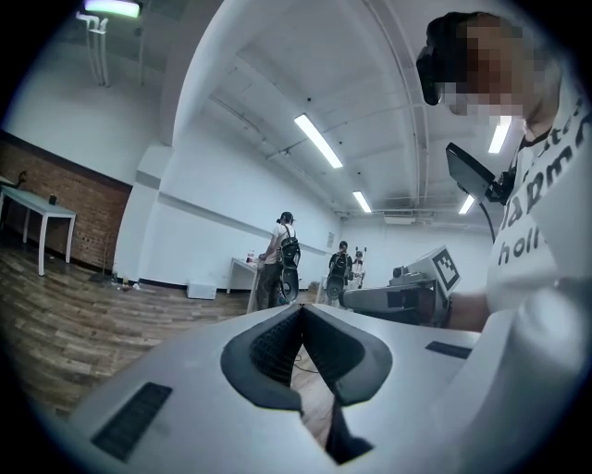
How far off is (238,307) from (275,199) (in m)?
2.425

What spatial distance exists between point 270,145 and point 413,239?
510.1 centimetres

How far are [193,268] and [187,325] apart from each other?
1.213 m

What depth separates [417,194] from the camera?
305.0 cm

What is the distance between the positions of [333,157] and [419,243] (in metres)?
4.120

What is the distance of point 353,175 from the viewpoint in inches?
133.50

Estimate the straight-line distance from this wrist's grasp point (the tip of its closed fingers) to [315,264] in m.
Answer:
4.682

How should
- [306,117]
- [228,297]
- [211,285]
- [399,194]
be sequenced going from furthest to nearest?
[399,194] → [228,297] → [211,285] → [306,117]

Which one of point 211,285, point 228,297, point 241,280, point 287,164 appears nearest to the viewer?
point 211,285

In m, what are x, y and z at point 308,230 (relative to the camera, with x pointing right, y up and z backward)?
(0.266, 0.215, -4.222)

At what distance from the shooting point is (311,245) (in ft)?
14.358

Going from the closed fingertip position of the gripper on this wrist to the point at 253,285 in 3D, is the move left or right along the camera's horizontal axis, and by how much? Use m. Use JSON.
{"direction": "left", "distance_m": 0.717}

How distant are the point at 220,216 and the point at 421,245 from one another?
576.2 cm

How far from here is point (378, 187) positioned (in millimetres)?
3580

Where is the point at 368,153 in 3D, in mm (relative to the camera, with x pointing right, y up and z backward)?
(1478, 1805, -2576)

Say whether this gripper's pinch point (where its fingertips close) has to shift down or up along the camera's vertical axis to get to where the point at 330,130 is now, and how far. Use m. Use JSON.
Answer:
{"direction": "up", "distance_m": 2.085}

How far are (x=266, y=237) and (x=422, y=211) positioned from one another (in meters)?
4.815

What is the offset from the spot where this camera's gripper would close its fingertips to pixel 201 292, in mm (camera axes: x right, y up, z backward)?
(-1619, -847, -1827)

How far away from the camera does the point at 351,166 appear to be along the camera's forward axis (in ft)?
10.116

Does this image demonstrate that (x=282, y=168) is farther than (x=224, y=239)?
Yes

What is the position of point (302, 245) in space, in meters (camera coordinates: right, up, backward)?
(0.069, -0.255, -4.105)

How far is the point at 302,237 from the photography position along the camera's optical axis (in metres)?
4.033

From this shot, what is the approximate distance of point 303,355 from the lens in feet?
4.407

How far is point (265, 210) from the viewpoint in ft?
10.187

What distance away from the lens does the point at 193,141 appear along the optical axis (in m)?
1.821

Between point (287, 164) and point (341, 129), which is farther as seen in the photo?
point (287, 164)

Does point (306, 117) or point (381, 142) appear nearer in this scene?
point (306, 117)
